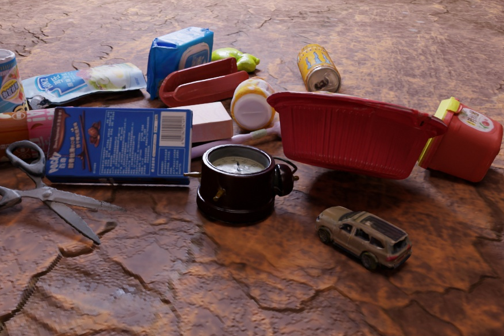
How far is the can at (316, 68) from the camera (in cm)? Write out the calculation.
Edges: (316, 43), (316, 91)
Real size ≈ 8.1 cm
Apparent size = 91 - 43 = 48 px
Focal length ≈ 530 px
Distance from the camera = focal length · real size / apparent size = 530 · 8.1 / 48 = 89.4 cm
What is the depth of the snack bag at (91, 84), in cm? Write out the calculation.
Edges: (25, 95), (143, 73)
Real size ≈ 19.1 cm
Apparent size = √((143 - 25)² + (95 - 73)²) = 120 px
Distance from the camera = focal length · real size / apparent size = 530 · 19.1 / 120 = 84.4 cm
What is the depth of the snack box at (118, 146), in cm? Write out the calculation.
Edges: (48, 144), (190, 147)
Real size ≈ 16.0 cm
Apparent size = √((190 - 48)² + (147 - 144)²) = 142 px
Distance from the camera = focal length · real size / apparent size = 530 · 16.0 / 142 = 59.7 cm
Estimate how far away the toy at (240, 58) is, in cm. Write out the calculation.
Edges: (212, 51), (256, 67)
Real size ≈ 8.7 cm
Apparent size = √((256 - 212)² + (67 - 51)²) = 47 px
Distance from the camera = focal length · real size / apparent size = 530 · 8.7 / 47 = 98.1 cm
